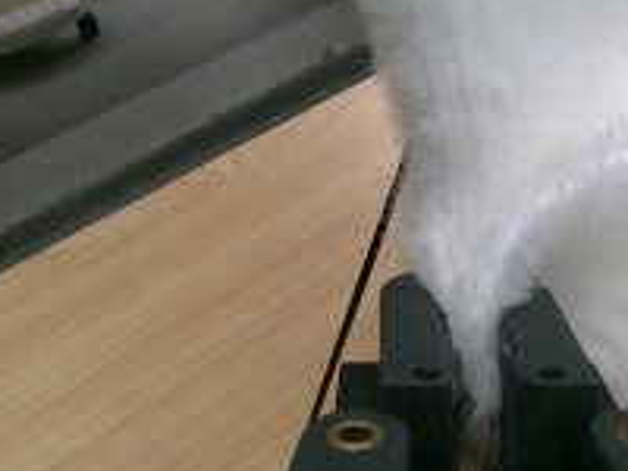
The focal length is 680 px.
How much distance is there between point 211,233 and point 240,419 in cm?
12.3

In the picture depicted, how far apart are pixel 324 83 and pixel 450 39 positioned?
145.4 cm

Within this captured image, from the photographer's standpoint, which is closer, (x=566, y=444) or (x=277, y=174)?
(x=566, y=444)

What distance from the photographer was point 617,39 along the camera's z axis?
0.296 feet

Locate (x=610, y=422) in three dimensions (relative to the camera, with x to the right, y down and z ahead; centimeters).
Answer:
(3.0, 1.9, 6.4)

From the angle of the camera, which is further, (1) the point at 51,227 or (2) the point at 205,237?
(1) the point at 51,227

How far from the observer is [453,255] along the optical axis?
0.089 meters

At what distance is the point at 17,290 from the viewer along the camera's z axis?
39.3cm

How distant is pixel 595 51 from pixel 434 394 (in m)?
0.052

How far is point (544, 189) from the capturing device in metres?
0.088

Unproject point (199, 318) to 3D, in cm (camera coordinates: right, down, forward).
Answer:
(-5.8, 4.3, 35.6)

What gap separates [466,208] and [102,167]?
1394mm

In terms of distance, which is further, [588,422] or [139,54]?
[139,54]

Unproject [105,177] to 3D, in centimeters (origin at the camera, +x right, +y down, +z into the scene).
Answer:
(-40.0, -11.0, 138.7)

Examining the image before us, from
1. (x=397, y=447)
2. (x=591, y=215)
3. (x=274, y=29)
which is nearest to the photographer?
(x=397, y=447)

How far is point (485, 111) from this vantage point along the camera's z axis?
0.292ft

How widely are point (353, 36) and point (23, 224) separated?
2.647ft

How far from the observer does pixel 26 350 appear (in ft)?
1.190

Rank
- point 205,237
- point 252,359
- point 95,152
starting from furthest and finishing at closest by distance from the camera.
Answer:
point 95,152, point 205,237, point 252,359

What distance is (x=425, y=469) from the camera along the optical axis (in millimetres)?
74

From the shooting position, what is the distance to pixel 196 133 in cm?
143.4

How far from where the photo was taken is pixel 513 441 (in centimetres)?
7.5
